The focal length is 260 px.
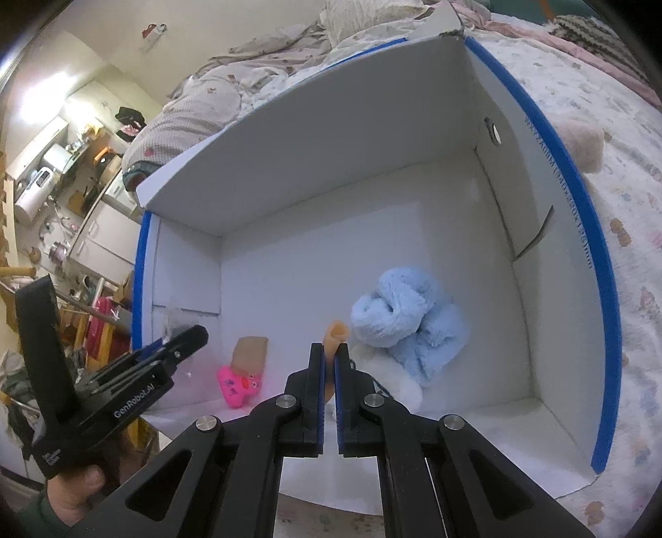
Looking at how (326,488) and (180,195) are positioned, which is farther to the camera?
(180,195)

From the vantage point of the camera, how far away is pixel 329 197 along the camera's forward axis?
9.74 inches

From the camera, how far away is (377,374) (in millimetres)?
160

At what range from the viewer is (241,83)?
2.407ft

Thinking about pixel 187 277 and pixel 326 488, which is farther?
pixel 187 277

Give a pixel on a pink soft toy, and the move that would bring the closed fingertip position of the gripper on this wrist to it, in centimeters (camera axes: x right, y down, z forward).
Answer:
[240,383], offset (-9.0, 5.9, 10.1)

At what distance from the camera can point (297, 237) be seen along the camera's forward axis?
25.8cm

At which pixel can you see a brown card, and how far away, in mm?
(250, 351), 244 mm

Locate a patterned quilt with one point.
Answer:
[620, 186]

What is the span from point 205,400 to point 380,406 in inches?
10.19

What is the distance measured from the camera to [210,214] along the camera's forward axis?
0.265 meters

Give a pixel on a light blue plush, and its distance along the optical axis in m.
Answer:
[407, 323], 0.135 m

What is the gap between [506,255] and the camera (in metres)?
0.160

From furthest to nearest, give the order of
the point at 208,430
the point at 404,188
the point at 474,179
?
the point at 404,188
the point at 474,179
the point at 208,430

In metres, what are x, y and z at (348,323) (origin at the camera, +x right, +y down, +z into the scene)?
(0.016, 0.031, 0.216)

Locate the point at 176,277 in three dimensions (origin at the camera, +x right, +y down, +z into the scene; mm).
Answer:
(-175, -12, 254)

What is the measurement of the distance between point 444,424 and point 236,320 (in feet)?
0.866

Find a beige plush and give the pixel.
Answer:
(583, 145)

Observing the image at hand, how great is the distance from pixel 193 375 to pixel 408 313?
244 mm

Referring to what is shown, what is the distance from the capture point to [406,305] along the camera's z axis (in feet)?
0.442

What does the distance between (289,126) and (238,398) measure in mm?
248

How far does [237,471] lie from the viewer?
0.150 ft
